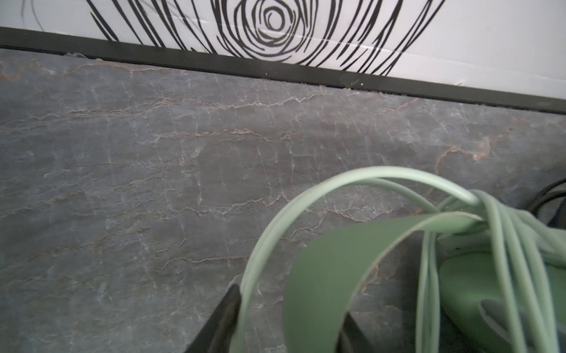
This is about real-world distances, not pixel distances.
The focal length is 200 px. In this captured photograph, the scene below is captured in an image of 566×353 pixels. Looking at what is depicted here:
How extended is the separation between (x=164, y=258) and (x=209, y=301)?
0.134 feet

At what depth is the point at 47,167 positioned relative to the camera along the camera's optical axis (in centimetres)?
13.9

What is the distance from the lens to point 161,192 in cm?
14.6

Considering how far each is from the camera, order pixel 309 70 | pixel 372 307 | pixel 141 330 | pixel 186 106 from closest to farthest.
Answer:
pixel 141 330
pixel 372 307
pixel 186 106
pixel 309 70

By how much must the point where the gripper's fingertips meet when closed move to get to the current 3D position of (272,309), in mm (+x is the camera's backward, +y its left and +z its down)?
(-41, 5, 33)

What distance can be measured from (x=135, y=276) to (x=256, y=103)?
0.152 m

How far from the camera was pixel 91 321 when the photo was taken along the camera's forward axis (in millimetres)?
119

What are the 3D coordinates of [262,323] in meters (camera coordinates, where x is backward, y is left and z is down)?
(-0.132, 0.012, 0.090)

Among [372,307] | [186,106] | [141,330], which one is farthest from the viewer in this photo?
[186,106]

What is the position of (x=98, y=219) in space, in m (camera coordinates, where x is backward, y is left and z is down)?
(-0.135, 0.125, 0.026)

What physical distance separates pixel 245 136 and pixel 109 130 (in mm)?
104

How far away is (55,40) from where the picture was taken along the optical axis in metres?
0.183

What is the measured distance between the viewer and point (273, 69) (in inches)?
8.41

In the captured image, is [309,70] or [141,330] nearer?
[141,330]

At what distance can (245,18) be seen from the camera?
187 mm

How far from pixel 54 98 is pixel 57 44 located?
0.068 metres

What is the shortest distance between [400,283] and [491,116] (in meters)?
0.210

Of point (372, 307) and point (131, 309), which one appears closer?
point (131, 309)

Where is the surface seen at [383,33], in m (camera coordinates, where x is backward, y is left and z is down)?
(-0.200, -0.104, -0.139)

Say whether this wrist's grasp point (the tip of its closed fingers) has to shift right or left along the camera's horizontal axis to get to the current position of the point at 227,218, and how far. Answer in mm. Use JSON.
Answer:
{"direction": "left", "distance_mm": 39}

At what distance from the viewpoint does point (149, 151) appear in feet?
0.500

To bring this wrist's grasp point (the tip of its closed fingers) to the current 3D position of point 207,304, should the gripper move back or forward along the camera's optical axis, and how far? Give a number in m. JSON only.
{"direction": "forward", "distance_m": 0.036}

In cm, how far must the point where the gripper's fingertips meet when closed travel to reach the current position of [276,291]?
5.0

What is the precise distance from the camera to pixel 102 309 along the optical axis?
12.1 cm

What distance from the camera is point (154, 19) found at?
0.609 ft

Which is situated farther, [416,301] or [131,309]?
[416,301]

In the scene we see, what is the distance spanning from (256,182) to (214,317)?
9.9 centimetres
